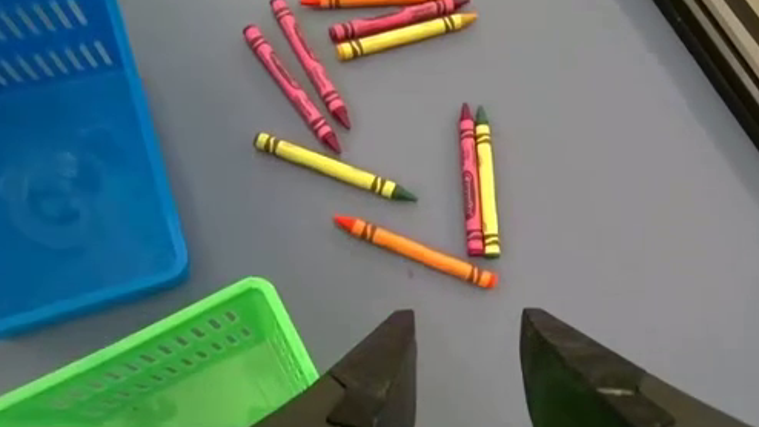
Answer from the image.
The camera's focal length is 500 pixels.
Input: Compute the lateral displacement of the red crayon located at column 360, row 26 from the center of the fingertips.
Output: 1.9 inches left, approximately.
Input: Tool tip moves 11 inches along its heading. Still short of the orange crayon located at column 364, row 231 afterwards? Return a boolean.
Output: False
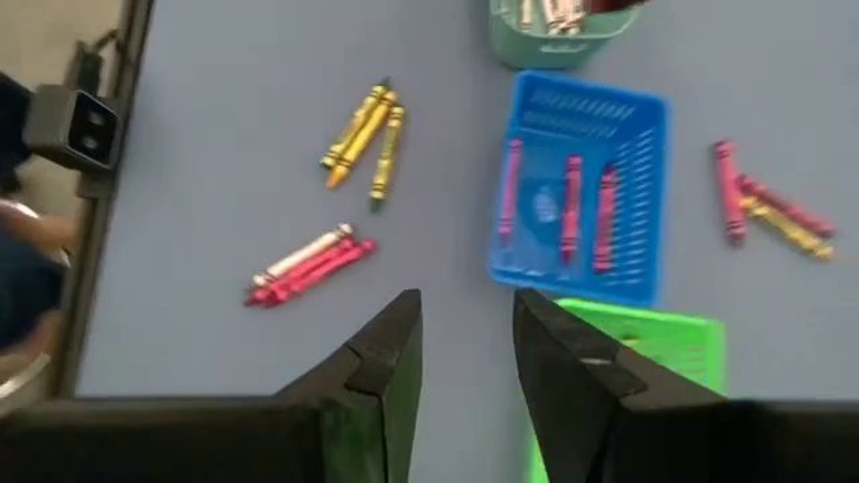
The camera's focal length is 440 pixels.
Input: Compute the lateral displacement of the blue tray located at column 600, row 122 from the center of the fingertips.
Output: 4.9 inches right, approximately.
Input: Tool tip moves 20 inches along its heading. Still short of the blue tray located at column 600, row 122 afterwards? Return a boolean.
Output: False
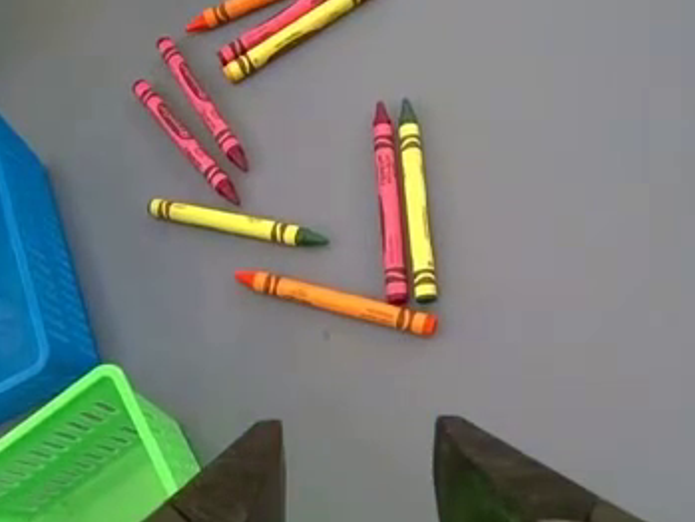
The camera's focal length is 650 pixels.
Input: Compute the lateral displacement of the yellow-green crayon located at column 411, row 134 from the center of the fingertips.
Output: 1.5 inches right, approximately.
Input: Tool tip moves 4 inches along its heading. Still short of the green tray located at column 40, row 493 afterwards? Return a boolean.
Output: True
